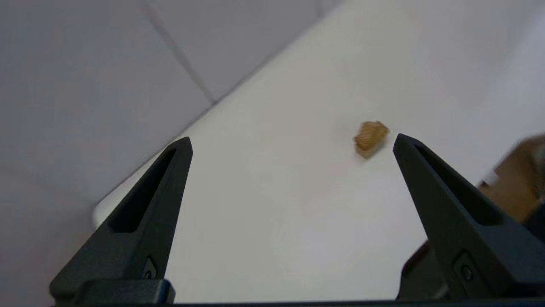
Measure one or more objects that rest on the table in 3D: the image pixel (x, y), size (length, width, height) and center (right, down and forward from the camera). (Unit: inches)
1. small brown wooden block: [371, 135], [2.5, 1.8, 2.0], [7.4, -0.9, 21.1] in

